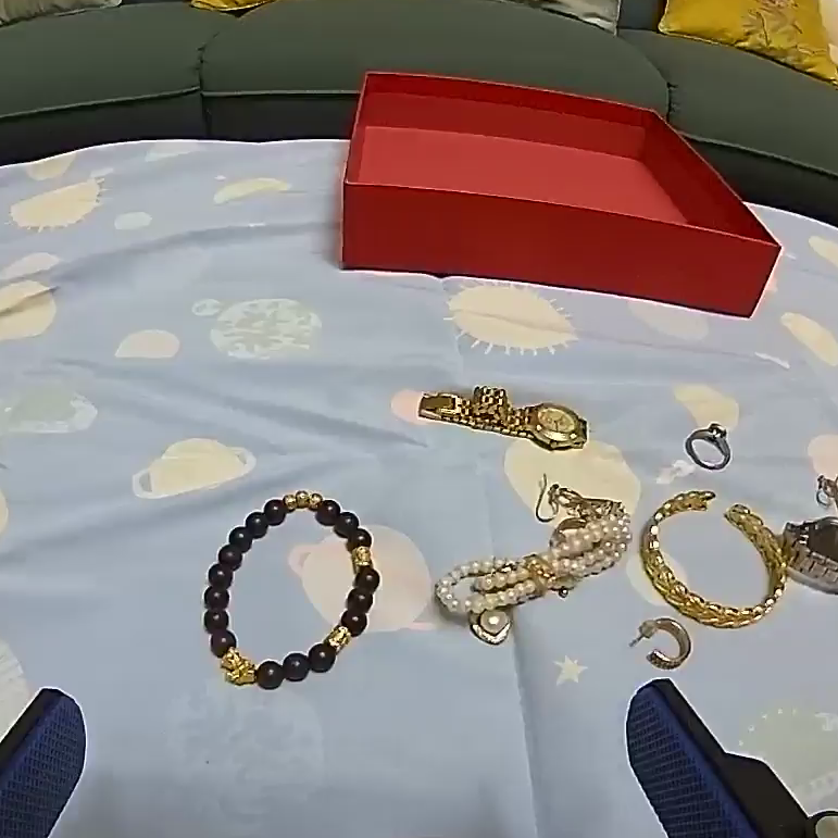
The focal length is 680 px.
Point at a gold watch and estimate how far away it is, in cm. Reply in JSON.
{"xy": [552, 427], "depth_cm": 26.3}
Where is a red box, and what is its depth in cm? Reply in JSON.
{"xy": [462, 176], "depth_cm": 42.2}
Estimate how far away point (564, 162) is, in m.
0.455
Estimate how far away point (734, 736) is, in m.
0.182
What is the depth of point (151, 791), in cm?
16.9
